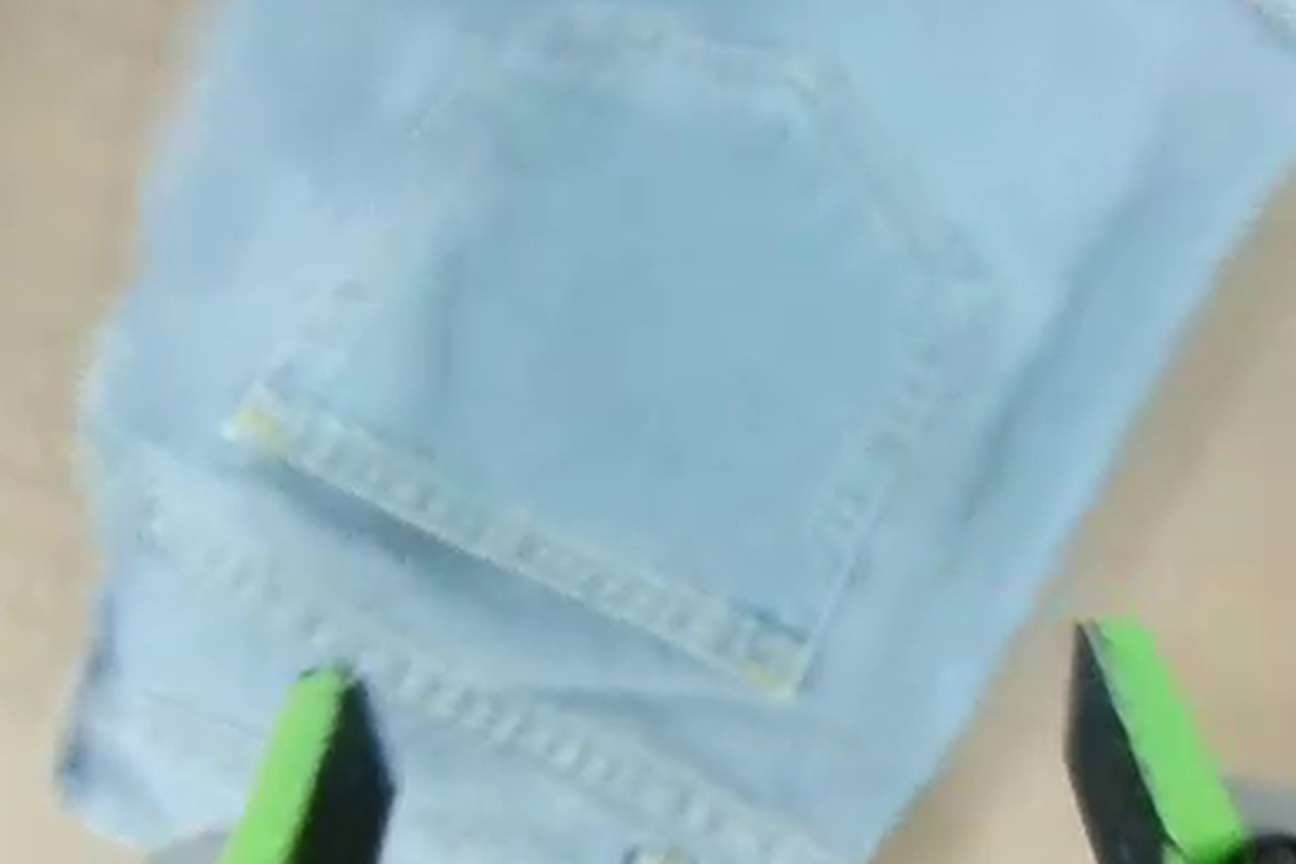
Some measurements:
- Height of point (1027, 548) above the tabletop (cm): 3
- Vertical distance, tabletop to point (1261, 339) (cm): 0
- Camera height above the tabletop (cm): 27
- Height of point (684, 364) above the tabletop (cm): 2
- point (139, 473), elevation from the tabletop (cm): 3
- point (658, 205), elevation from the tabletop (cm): 2
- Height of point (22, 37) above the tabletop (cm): 0
